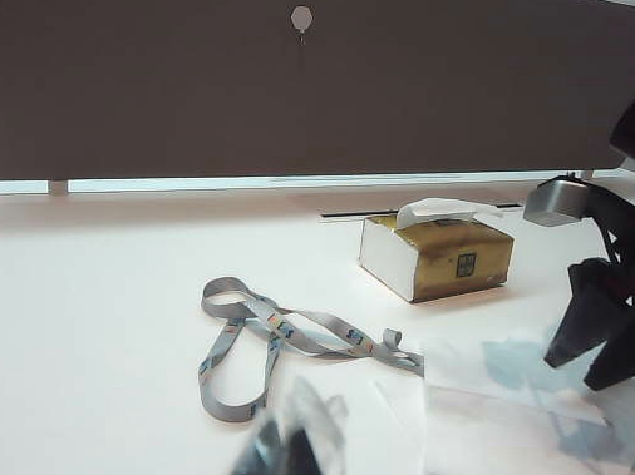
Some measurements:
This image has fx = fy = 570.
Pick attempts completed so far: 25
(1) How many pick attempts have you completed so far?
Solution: I have completed 25 pick attempts so far.
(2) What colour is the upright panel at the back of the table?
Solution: The panel is dark brownish-grey.
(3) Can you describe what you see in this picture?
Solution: A grey lanyard with colourful lettering and a gold and white tissue pack sit on a white table in front of a dark panel, with black robotic parts at the right edge.
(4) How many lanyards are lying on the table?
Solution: There is one lanyard on the table.
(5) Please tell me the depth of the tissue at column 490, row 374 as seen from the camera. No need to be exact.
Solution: Roughly 46 centimetres
